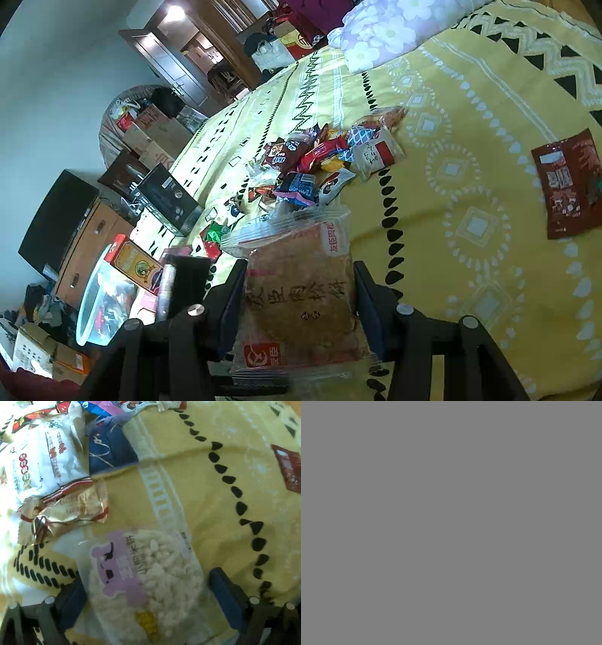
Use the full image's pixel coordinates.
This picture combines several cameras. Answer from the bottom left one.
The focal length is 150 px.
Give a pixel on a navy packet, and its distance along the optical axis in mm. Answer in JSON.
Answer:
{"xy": [107, 448], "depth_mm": 122}

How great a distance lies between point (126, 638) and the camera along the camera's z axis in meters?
0.08

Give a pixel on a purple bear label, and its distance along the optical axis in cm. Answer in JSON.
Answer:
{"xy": [123, 574], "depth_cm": 8.7}

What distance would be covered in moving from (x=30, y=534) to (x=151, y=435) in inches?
5.80

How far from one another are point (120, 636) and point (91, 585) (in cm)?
4.1

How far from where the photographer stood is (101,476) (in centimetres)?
11.2

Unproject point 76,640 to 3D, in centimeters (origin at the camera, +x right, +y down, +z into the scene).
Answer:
(-5.7, 8.9, 7.5)

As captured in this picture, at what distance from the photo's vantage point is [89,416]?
13.2cm

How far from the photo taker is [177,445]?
0.14 metres

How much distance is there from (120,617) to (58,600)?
0.04 meters

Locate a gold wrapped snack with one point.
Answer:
(69, 512)

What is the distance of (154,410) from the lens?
0.508ft

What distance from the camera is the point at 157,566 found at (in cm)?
9.2

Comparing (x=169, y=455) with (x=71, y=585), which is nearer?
(x=71, y=585)

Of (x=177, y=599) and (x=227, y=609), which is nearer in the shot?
(x=227, y=609)

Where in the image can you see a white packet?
(42,462)

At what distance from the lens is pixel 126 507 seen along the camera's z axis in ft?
0.36

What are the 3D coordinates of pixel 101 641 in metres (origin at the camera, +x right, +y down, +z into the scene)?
(-0.036, 0.088, 0.079)

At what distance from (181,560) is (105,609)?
0.201 ft

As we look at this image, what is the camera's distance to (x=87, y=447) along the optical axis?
0.391 feet
